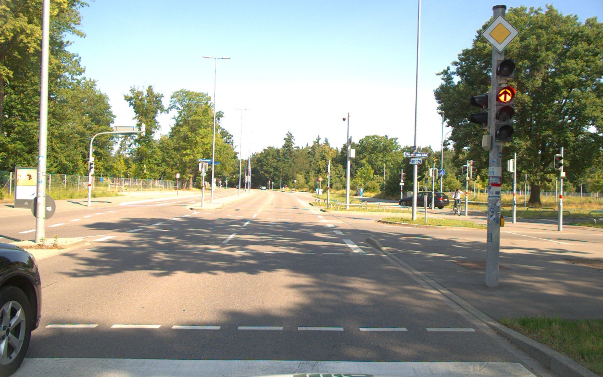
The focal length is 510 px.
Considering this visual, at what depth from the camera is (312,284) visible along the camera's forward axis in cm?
812

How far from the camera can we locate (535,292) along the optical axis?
24.4ft

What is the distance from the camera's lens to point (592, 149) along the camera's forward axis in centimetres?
4880

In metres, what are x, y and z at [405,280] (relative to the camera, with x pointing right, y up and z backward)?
(1.65, -1.50, -8.47)

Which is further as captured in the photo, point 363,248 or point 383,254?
point 363,248

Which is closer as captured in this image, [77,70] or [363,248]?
[363,248]

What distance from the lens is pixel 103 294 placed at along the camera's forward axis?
7.05 m

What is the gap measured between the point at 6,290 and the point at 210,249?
314 inches

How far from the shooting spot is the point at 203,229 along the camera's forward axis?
58.1ft

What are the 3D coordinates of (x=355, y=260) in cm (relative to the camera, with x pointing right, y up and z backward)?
(103, -152, -1074)

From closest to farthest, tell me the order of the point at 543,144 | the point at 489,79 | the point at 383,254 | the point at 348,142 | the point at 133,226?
the point at 383,254
the point at 133,226
the point at 348,142
the point at 489,79
the point at 543,144

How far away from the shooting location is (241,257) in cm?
1083

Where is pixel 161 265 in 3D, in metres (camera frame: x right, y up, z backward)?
(-2.76, -1.45, -9.65)

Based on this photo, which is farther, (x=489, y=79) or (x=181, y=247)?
(x=489, y=79)

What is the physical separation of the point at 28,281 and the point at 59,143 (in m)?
54.2

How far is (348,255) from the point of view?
1157 centimetres

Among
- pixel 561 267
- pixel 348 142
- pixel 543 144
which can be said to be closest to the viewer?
pixel 561 267

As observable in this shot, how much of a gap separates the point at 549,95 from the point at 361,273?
149ft

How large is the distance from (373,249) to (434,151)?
11733 mm

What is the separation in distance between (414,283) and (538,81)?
44.9 metres

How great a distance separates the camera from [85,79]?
185 feet

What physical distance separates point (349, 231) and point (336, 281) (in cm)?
974

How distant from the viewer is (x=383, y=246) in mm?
13068
